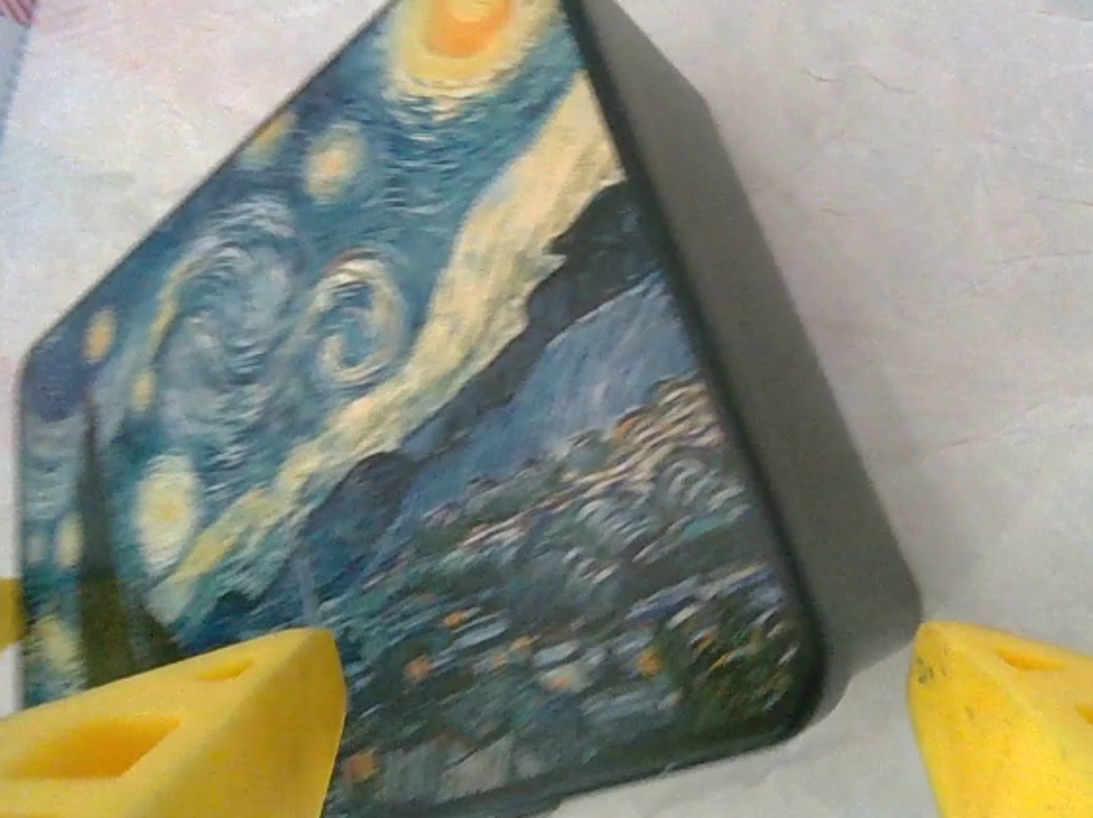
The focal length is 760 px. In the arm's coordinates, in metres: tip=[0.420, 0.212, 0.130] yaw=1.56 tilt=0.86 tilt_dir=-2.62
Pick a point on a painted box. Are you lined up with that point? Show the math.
Painted box: pixel (411, 395)
Where the gripper would land if lowered straight down: (708, 648)
Offset right in the image ~ -0.065 m
Offset up in the image ~ 0.047 m
Image right, in the arm's axes = (cos(yaw), sin(yaw)) = (cos(1.56), sin(1.56)) = (0.011, 1.000)
Image up, in the arm's axes = (-sin(yaw), cos(yaw)) = (-1.000, 0.011)
Move = offset right * image right + offset up * image up = -0.065 * (0.011, 1.000) + 0.047 * (-1.000, 0.011) = (-0.048, -0.064) m
Goal = tip + move = (0.420, 0.212) + (-0.048, -0.064) = (0.372, 0.148) m
Distance to move = sqrt((-0.048)**2 + (-0.064)**2) = 0.080 m
Lined up (within 0.02 m)? 0.080 >= 0.02, so no
